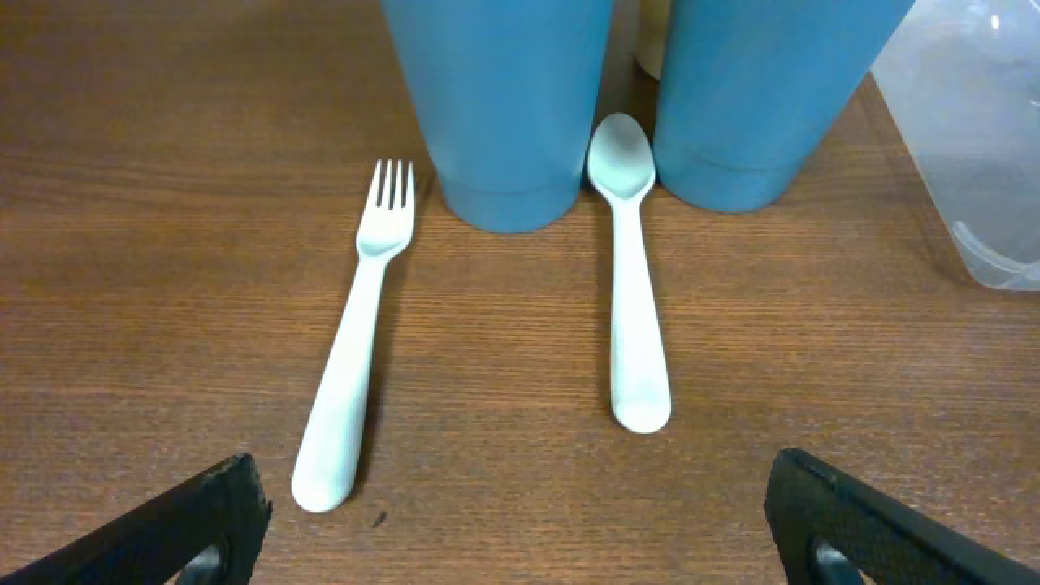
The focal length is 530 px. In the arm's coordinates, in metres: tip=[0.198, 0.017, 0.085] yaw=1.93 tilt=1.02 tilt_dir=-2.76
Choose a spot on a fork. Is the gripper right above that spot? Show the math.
Fork: at (330, 447)
Spot straight below the gripper: (529, 547)
Gap right in the picture ~ -0.072 m
Gap up in the picture ~ 0.031 m
Picture right, in the arm's axes = (cos(yaw), sin(yaw)) = (cos(1.93), sin(1.93)) = (-0.352, 0.936)
Picture up, in the arm's axes = (-sin(yaw), cos(yaw)) = (-0.936, -0.352)
Move = gap right * picture right + gap up * picture up = -0.072 * (-0.352, 0.936) + 0.031 * (-0.936, -0.352) = (-0.004, -0.078) m
New position = tip + move = (0.198, 0.017) + (-0.004, -0.078) = (0.194, -0.061) m
Length of the move = sqrt((-0.004)**2 + (-0.078)**2) = 0.078 m
Lined up (within 0.02 m)? 0.078 >= 0.02, so no
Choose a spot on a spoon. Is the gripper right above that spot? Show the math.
Spoon: at (623, 173)
Spot straight below the gripper: (529, 547)
Gap right in the picture ~ 0.045 m
Gap up in the picture ~ 0.163 m
Picture right, in the arm's axes = (cos(yaw), sin(yaw)) = (cos(1.93), sin(1.93)) = (-0.352, 0.936)
Picture up, in the arm's axes = (-sin(yaw), cos(yaw)) = (-0.936, -0.352)
Move = gap right * picture right + gap up * picture up = 0.045 * (-0.352, 0.936) + 0.163 * (-0.936, -0.352) = (-0.168, -0.015) m
New position = tip + move = (0.198, 0.017) + (-0.168, -0.015) = (0.030, 0.002) m
Length of the move = sqrt((-0.168)**2 + (-0.015)**2) = 0.169 m
Lined up (within 0.02 m)? 0.169 >= 0.02, so no
